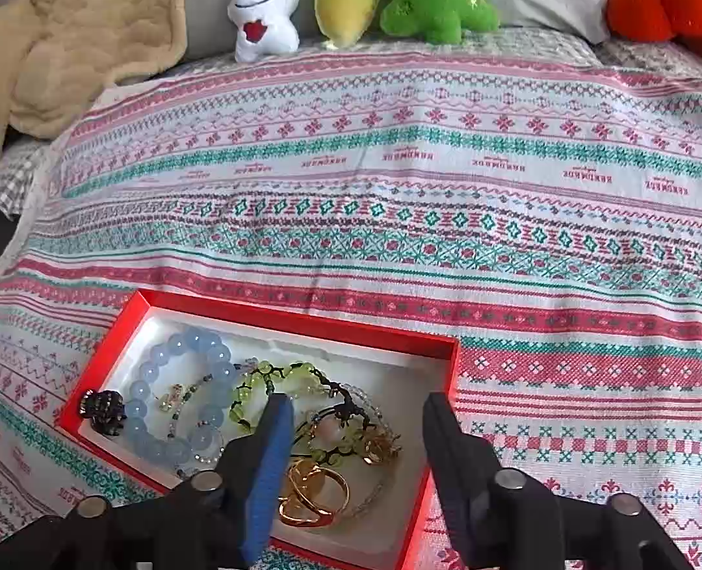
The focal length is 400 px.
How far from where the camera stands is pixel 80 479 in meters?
0.183

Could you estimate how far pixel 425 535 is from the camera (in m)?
0.148

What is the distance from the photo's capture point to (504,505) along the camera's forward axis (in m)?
0.064

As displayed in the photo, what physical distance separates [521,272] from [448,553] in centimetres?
15.5

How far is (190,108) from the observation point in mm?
428

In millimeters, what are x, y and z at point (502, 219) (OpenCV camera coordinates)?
(100, -44, 249)

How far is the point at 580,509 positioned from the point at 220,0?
2.700 feet

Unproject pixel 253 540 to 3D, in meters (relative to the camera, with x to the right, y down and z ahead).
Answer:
(-0.020, 0.049, 0.065)

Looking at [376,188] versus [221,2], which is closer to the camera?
[376,188]

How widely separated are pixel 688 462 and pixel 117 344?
12.08 inches

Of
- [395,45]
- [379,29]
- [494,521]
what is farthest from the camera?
[379,29]

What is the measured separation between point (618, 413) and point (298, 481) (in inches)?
6.08

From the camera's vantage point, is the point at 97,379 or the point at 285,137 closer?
the point at 97,379

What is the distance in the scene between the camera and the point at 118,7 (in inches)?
23.99

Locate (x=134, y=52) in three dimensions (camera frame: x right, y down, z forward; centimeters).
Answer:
(-44.8, -48.6, 63.5)

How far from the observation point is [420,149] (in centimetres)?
29.9

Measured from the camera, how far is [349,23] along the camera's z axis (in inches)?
19.66

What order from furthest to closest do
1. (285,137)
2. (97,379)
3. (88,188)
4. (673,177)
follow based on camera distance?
(88,188) → (285,137) → (673,177) → (97,379)

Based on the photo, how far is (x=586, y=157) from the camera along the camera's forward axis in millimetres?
268

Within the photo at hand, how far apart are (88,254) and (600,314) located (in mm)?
425

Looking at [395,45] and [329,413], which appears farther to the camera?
[395,45]

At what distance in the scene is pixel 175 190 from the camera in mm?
345

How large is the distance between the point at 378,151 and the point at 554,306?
190 millimetres
